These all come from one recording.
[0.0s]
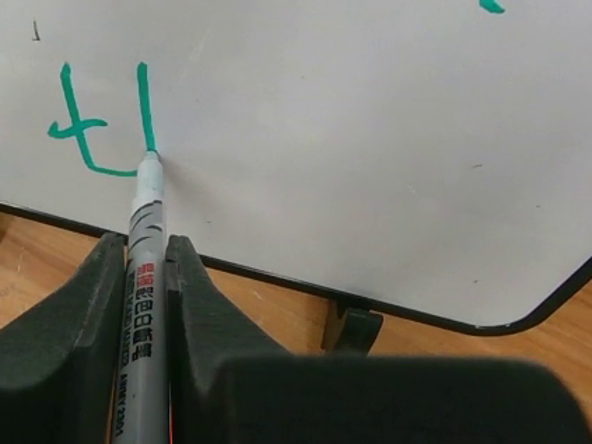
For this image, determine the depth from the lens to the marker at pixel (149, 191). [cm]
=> Approx. 16.6 cm.
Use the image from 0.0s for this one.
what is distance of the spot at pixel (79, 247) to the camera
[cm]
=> Approx. 24.1 cm.
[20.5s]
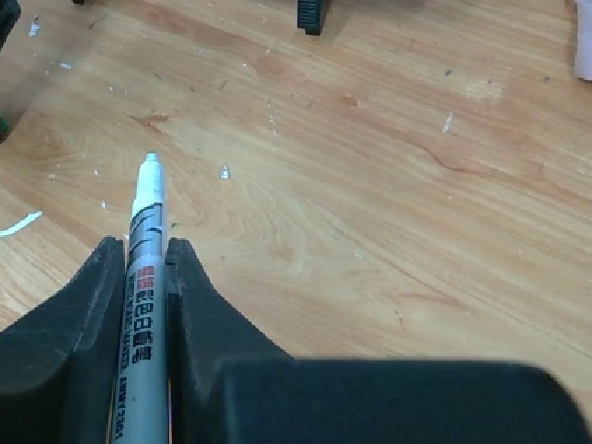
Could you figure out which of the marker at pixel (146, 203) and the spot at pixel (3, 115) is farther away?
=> The spot at pixel (3, 115).
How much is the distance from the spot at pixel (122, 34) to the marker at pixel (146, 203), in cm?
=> Approx. 24.1 cm.
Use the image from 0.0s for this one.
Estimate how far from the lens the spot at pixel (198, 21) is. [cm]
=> Approx. 15.6 cm.
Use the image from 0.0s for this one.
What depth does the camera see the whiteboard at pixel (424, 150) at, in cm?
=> Approx. 18.3 cm.
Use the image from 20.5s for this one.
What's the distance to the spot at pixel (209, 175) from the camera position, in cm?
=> Approx. 32.7 cm.
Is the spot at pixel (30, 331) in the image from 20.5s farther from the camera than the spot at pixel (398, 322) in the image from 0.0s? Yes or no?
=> No.
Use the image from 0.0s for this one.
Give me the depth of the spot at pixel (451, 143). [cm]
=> Approx. 18.1 cm.
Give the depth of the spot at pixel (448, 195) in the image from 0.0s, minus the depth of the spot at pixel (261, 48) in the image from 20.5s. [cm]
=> -15.1 cm.
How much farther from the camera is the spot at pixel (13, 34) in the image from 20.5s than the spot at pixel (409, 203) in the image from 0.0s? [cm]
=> 16.9 cm.
